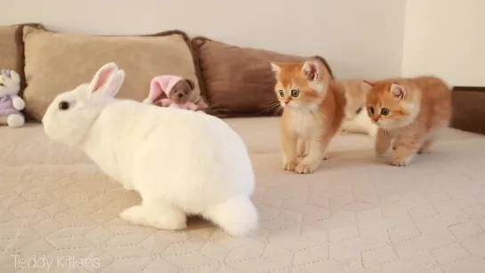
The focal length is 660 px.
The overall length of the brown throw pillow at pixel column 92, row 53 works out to 0.42 m.
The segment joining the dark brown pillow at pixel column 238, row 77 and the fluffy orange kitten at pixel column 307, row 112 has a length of 0.59 m.
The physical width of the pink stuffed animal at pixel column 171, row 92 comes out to 0.10 m.
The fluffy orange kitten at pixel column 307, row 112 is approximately 0.12 m in width.
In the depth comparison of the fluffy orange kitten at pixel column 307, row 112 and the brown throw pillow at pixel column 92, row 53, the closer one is the fluffy orange kitten.
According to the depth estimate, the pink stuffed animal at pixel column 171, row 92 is 1.58 m from the camera.
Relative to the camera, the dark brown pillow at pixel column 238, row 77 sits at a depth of 1.82 m.
